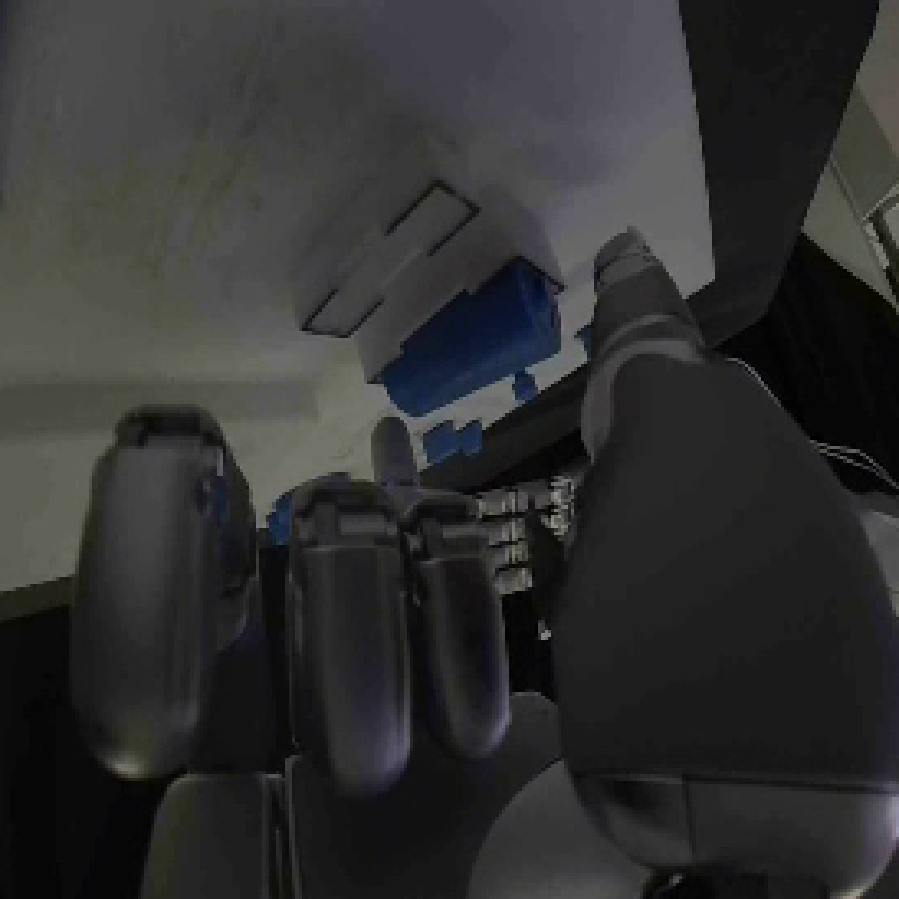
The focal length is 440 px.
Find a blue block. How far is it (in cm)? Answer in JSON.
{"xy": [506, 326], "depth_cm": 12.4}
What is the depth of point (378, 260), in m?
0.105
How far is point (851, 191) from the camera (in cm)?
102.1
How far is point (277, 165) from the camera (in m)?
0.079
